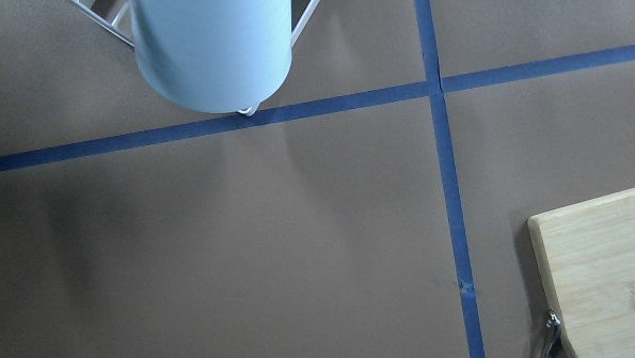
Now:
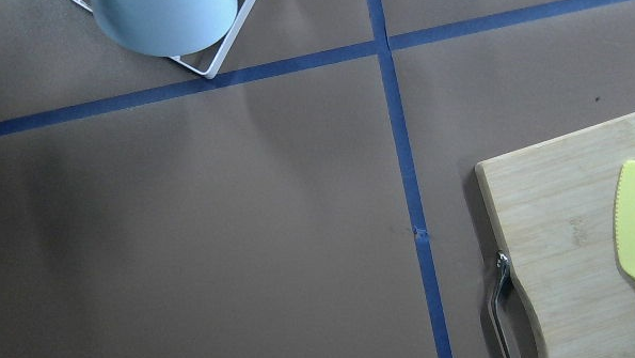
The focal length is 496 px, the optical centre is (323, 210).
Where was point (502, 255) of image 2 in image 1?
[553, 316]
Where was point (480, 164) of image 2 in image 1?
[535, 219]
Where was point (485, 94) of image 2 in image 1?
[541, 143]
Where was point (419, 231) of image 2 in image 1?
[466, 285]
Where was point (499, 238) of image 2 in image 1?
[552, 299]
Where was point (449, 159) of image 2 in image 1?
[501, 211]
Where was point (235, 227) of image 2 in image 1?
[270, 274]
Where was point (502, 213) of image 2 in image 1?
[556, 273]
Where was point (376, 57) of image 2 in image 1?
[427, 99]
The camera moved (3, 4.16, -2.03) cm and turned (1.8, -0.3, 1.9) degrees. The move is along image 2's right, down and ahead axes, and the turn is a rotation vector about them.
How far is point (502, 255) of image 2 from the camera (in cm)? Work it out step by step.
Same point in image 1: (553, 316)
Lens distortion: small
With the camera's turn undone = (553, 316) rotated by (-1.8, 0.3, -1.9) degrees = (561, 325)
Shift in y = 325 − 255 = 70 px
Pixels from centre = 325 − 210 = 115 px
Depth = (focal length × move down − pixels from centre × move ahead) ÷ shift = (496 × 4.16 − 115 × (-2.03)) ÷ 70 = (2063.36 − (-233.45)) ÷ 70 = 2296.81 ÷ 70 = 32.8 cm
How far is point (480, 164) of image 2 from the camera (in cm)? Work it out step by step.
Same point in image 1: (535, 219)
Lens distortion: small
With the camera's turn undone = (535, 219) rotated by (-1.8, 0.3, -1.9) degrees = (539, 228)
Shift in y = 228 − 164 = 64 px
Pixels from centre = 228 − 210 = 18 px
Depth = (focal length × move down − pixels from centre × move ahead) ÷ shift = (496 × 4.16 − 18 × (-2.03)) ÷ 64 = (2063.36 − (-36.54)) ÷ 64 = 2099.9 ÷ 64 = 32.8 cm
